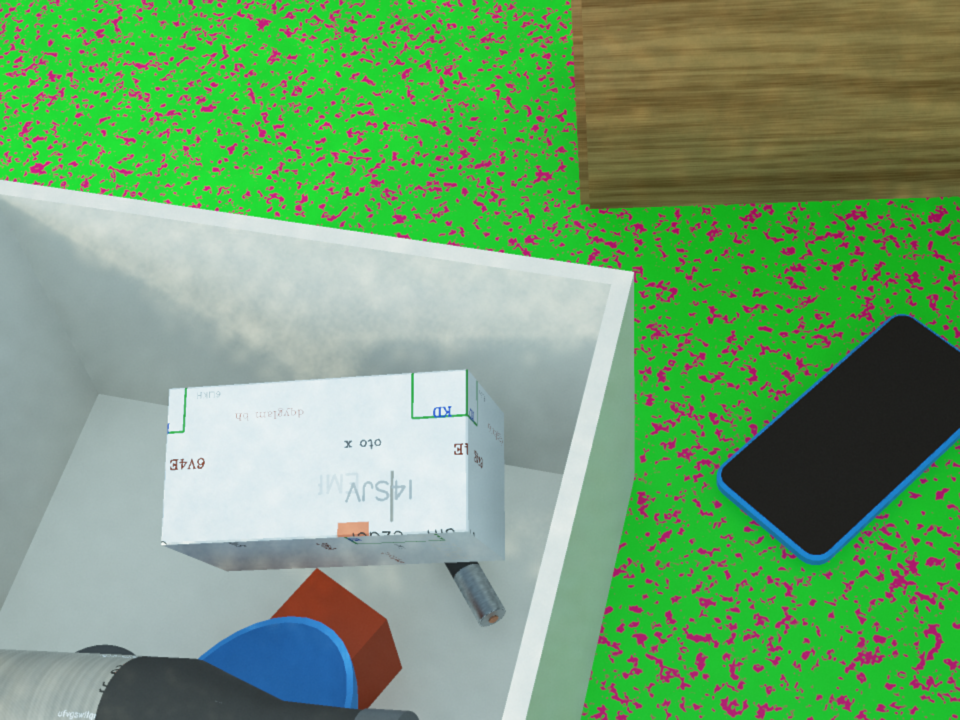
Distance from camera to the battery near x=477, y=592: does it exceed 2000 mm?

No

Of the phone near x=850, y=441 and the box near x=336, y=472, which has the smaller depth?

The box

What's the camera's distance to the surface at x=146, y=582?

770 mm

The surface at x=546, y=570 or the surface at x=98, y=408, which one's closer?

The surface at x=546, y=570

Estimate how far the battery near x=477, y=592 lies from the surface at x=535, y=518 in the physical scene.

56 mm

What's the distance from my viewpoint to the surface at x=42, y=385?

774 mm

